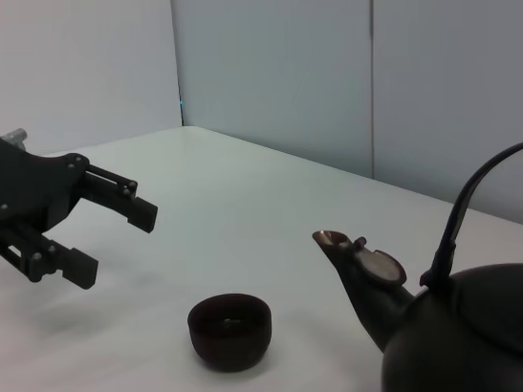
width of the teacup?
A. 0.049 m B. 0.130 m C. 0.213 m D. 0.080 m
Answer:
A
